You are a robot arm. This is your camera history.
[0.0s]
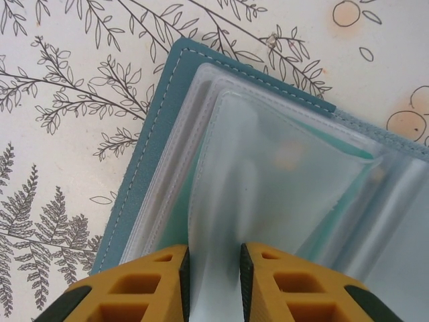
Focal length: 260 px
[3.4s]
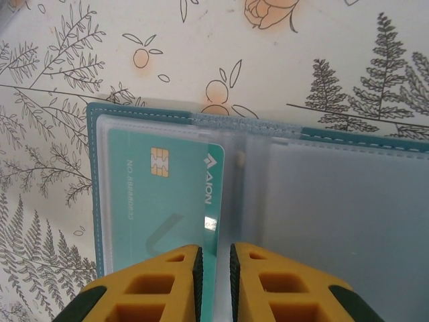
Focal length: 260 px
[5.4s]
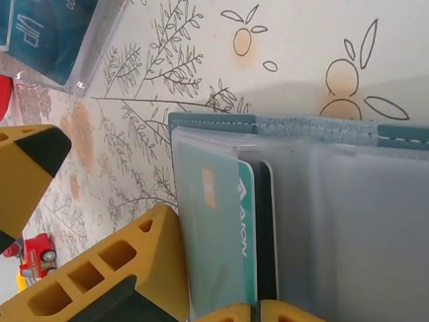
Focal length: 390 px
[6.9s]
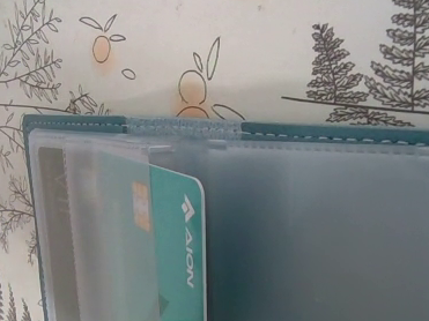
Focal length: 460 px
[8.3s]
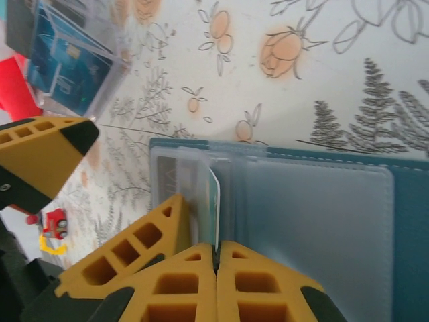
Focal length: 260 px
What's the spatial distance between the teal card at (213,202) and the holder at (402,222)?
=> ~6.9 centimeters.
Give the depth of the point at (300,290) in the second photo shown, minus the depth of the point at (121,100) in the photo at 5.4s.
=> -13.7 centimeters.
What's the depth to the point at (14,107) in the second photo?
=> ~16.3 centimeters.
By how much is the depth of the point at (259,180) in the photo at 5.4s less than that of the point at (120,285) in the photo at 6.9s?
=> 3.3 centimeters.
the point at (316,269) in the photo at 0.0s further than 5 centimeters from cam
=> Yes.
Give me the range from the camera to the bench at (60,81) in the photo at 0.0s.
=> ~9.9 centimeters.
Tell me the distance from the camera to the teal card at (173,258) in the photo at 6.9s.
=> ~10.2 centimeters.
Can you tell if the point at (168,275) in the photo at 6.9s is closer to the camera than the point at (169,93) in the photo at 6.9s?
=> Yes.
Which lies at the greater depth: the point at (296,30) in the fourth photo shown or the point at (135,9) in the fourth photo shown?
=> The point at (135,9) in the fourth photo shown.
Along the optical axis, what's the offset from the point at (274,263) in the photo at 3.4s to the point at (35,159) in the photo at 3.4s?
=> ~9.0 centimeters.
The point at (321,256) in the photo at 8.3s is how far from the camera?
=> ~9.5 centimeters.
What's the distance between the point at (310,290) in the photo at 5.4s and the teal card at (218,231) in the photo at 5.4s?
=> ~3.0 centimeters.
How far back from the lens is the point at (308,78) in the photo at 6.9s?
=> ~9.8 centimeters.
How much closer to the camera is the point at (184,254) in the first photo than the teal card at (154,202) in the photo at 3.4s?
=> 2.8 centimeters.
